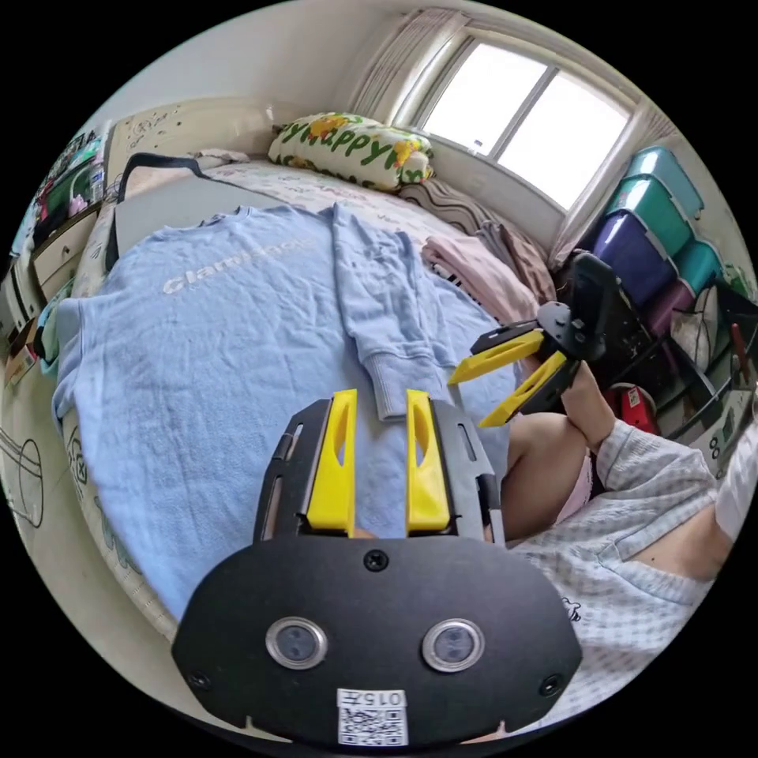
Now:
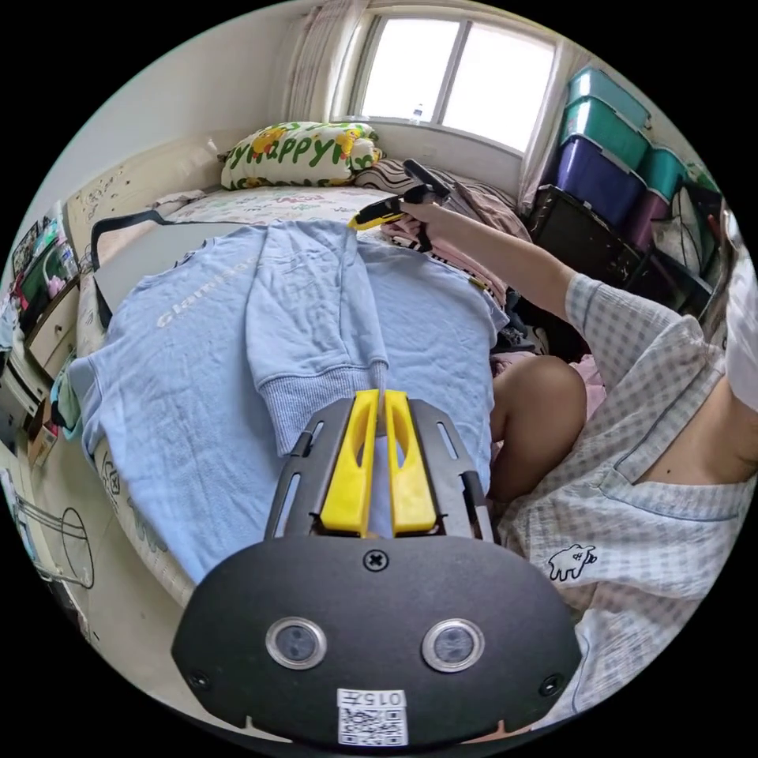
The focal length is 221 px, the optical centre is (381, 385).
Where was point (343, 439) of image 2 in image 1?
moved
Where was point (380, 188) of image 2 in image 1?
[423, 206]
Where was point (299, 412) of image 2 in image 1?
hidden
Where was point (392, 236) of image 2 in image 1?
[433, 263]
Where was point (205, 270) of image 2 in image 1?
[232, 240]
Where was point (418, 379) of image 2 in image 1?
hidden
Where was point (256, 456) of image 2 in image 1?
hidden
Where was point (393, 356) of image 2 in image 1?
hidden
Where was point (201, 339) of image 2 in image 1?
[213, 326]
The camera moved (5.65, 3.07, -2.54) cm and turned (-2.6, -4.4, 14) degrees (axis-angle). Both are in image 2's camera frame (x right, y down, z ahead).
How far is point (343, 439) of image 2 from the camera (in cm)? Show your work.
In image 1: it moved, so can't triangulate
Depth ~ 9.0 cm
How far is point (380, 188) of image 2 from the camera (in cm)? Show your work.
In image 1: (423, 206)
Lens distortion: too large to triangulate
Depth ~ 101.4 cm
